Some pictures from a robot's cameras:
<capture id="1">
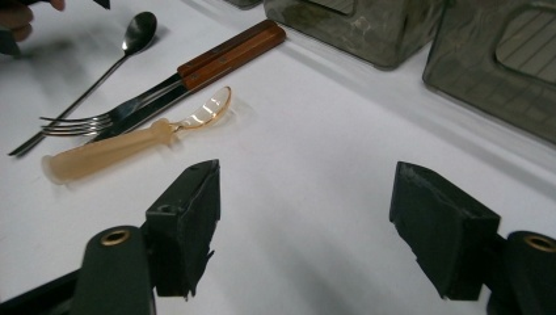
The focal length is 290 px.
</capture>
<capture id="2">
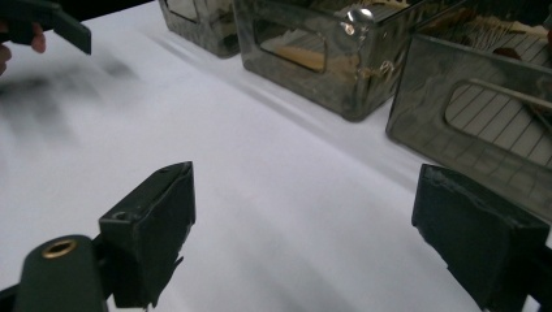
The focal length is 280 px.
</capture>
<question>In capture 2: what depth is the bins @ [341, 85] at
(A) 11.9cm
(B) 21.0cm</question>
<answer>B</answer>
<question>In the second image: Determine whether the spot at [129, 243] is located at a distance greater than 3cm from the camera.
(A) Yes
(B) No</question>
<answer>A</answer>
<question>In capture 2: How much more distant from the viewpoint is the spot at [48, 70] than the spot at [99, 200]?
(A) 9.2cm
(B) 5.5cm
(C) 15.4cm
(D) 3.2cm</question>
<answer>C</answer>
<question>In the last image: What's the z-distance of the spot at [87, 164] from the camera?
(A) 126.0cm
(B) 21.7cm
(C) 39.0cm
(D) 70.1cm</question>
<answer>B</answer>
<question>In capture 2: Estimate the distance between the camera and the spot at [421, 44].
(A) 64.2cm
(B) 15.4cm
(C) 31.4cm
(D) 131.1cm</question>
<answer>B</answer>
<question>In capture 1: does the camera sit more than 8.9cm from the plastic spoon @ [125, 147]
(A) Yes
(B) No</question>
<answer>A</answer>
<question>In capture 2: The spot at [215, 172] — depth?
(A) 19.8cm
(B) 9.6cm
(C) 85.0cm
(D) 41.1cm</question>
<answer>A</answer>
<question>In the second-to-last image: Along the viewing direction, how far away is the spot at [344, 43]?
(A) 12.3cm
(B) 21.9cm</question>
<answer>B</answer>
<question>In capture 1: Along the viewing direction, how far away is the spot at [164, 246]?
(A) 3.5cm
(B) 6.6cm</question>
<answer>B</answer>
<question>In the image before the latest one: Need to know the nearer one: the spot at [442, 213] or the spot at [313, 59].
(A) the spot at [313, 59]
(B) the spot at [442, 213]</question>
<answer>B</answer>
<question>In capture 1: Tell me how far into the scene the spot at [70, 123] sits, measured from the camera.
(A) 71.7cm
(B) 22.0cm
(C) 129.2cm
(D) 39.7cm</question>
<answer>B</answer>
